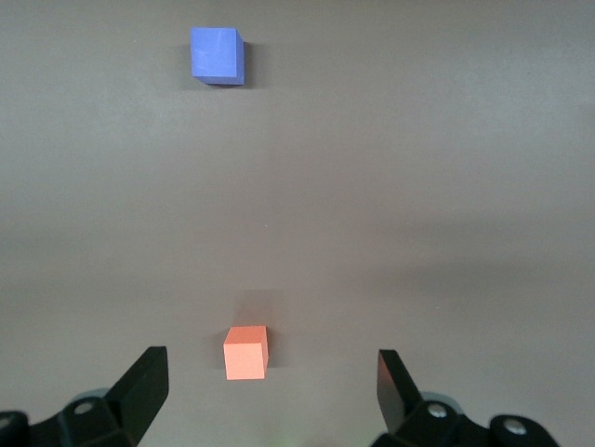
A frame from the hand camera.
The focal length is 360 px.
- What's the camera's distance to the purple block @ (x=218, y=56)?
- It's about 47.1 cm away.
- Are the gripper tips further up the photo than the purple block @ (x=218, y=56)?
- No.
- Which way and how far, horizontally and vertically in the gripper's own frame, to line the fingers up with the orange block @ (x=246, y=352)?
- It's 6.9 cm to the left and 18.6 cm down in the gripper's frame.
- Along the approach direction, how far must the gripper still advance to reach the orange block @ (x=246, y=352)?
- Approximately 38.3 cm.
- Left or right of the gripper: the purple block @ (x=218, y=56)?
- Going by the photo, left.
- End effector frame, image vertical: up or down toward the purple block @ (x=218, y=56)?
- Move up in the image.
